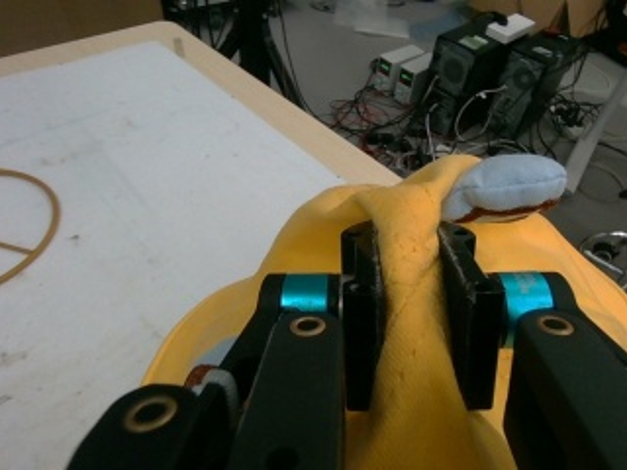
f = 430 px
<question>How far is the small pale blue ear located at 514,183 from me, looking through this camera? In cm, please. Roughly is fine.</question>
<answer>The camera is 12 cm from the small pale blue ear located at 514,183.</answer>
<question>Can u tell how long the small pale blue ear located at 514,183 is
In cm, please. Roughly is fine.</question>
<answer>Roughly 3 cm.</answer>
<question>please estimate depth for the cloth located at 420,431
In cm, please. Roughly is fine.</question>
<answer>About 8 cm.</answer>
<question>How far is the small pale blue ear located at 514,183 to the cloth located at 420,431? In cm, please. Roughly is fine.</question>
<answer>About 8 cm, straight-line.</answer>
